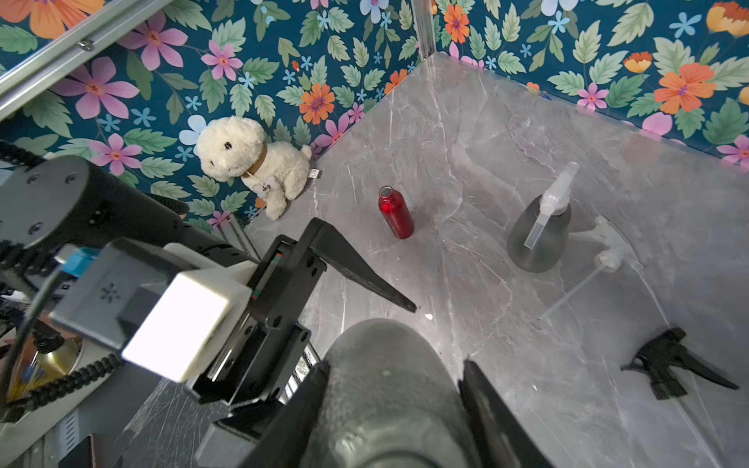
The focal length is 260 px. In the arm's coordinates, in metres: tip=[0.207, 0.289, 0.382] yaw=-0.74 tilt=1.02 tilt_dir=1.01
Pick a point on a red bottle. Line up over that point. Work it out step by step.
Red bottle: pixel (395, 212)
Going straight down, the gripper lands at: (453, 391)
Offset right in the image ~ -0.064 m
Offset up in the image ~ 0.253 m
Image right, in the arm's axes = (cos(yaw), sin(yaw)) = (cos(-0.74), sin(-0.74)) = (0.738, -0.674)
Image up, in the arm's axes = (-sin(yaw), cos(yaw)) = (0.674, 0.738)
Move = offset right * image right + offset up * image up = -0.064 * (0.738, -0.674) + 0.253 * (0.674, 0.738) = (0.123, 0.230) m
Goal = tip + move = (0.207, 0.289) + (0.123, 0.230) = (0.330, 0.519) m
Length of the move = sqrt(0.123**2 + 0.230**2) = 0.261 m
Lined up to begin with (within 0.02 m)? 0.261 >= 0.02, so no
